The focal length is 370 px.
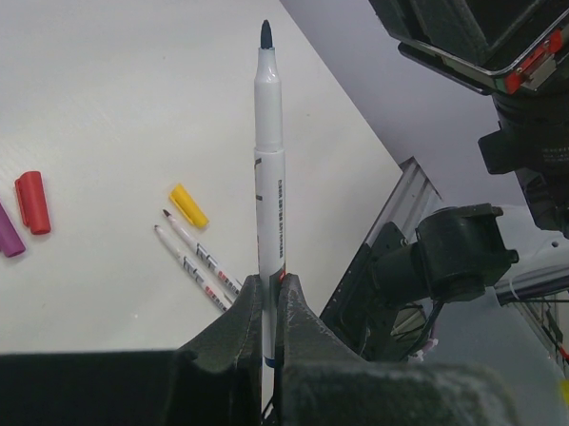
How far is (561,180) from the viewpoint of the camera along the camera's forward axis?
0.673 ft

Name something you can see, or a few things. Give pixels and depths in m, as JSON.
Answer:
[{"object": "pen", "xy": [269, 161], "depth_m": 0.112}]

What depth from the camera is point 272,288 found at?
13.2 centimetres

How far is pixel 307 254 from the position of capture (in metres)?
0.395

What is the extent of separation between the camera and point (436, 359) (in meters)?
0.468

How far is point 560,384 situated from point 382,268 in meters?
0.623

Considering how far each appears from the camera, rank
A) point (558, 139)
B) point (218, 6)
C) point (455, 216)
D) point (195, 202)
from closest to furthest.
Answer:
point (558, 139)
point (195, 202)
point (455, 216)
point (218, 6)

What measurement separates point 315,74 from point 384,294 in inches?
13.47

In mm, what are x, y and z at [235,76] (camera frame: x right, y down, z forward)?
(-57, -159, 435)

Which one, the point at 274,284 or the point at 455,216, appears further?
the point at 455,216

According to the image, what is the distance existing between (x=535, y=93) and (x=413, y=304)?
372 mm

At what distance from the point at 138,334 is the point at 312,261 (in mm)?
195

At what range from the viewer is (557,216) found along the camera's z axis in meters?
0.218

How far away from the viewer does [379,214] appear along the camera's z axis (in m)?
0.524

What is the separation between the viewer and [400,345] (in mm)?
424

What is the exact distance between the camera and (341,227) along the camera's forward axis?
453 millimetres

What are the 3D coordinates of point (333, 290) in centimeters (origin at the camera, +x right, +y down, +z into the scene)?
(5.3, 8.4, 39.8)

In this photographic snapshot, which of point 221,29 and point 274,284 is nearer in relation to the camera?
point 274,284
